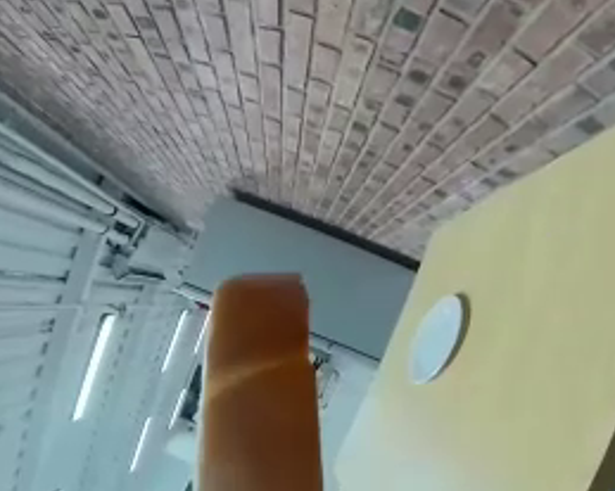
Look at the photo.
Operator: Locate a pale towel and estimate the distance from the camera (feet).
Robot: Pale towel not visible.
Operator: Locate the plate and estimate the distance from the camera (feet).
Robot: 435,338, 1.9 ft
